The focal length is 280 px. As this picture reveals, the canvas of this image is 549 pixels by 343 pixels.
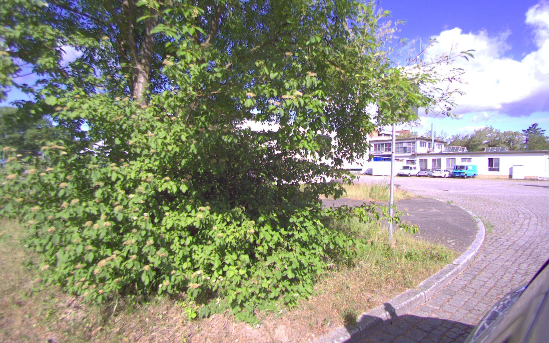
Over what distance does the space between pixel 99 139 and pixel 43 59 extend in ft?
2.31

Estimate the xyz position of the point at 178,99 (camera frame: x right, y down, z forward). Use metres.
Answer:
(-0.77, -0.55, 2.37)

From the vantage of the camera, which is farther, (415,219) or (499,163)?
(499,163)

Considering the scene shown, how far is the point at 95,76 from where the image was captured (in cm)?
327

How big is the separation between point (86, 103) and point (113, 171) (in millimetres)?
574

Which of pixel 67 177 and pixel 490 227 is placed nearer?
pixel 67 177

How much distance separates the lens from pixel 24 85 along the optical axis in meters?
2.22

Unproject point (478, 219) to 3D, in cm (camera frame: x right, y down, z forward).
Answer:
(574, 137, 783)

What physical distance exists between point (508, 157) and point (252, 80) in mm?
57044

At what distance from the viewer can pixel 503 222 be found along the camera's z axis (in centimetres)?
799

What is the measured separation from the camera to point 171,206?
4.01m

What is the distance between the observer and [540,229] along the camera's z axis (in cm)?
725

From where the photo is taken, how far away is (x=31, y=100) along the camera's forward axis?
7.35ft

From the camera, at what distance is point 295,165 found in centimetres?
455

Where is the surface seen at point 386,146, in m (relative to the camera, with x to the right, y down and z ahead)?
(24.98, -4.55, 61.51)

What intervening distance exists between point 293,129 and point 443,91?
1.60 meters

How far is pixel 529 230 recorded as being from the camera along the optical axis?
7025 millimetres

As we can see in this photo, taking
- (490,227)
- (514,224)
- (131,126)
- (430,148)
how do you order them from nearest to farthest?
(131,126) → (490,227) → (514,224) → (430,148)

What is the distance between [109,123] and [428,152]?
198 feet

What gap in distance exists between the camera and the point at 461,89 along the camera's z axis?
2758 millimetres

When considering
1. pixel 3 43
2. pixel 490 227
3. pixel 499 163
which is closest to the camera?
pixel 3 43

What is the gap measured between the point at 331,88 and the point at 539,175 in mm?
55894

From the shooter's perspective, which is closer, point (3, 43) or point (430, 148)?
point (3, 43)
